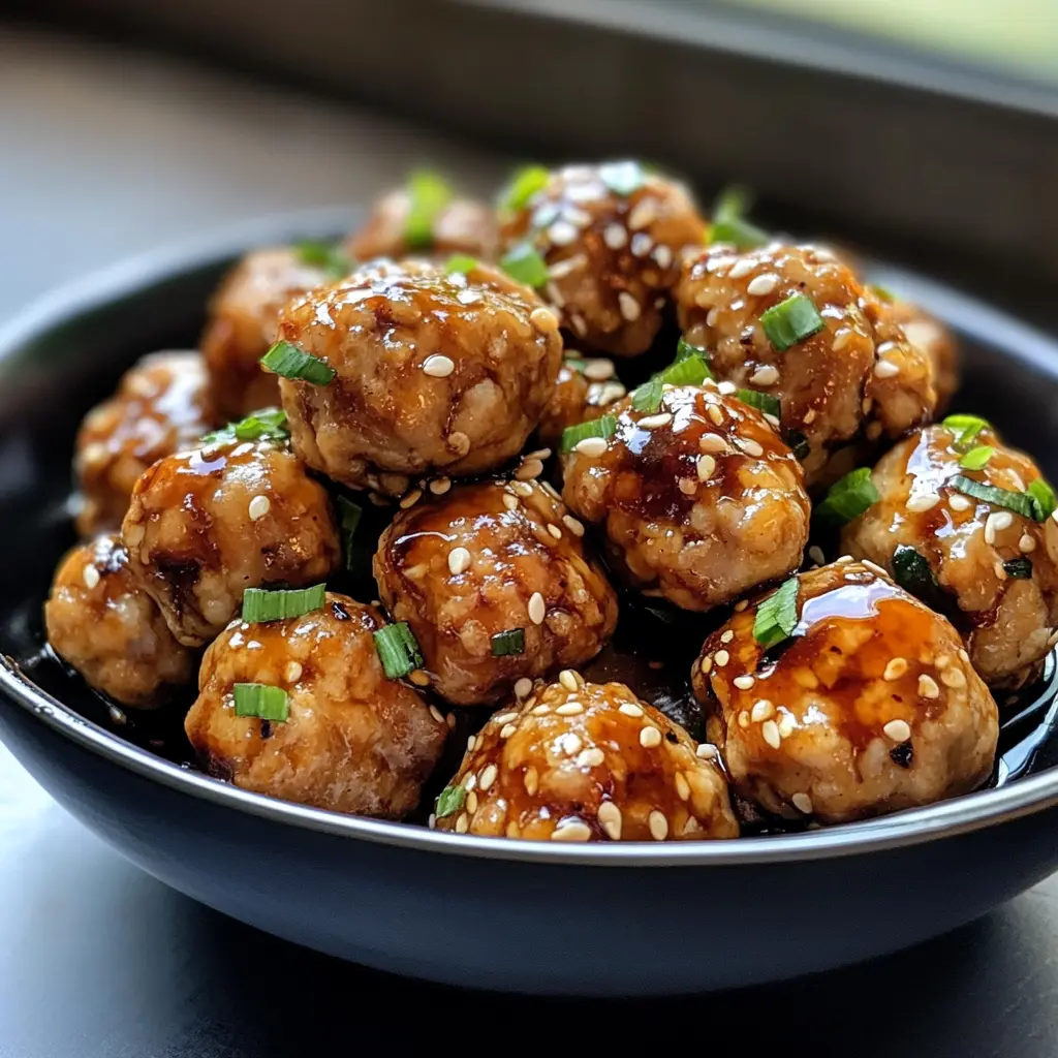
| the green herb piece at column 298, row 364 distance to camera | 28.6 centimeters |
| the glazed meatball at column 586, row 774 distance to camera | 26.5 centimeters |
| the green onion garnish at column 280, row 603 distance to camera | 28.8 centimeters |
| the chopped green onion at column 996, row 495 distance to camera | 29.7 centimeters |
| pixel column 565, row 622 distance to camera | 28.7 centimeters |
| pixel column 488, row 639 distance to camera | 28.2 centimeters |
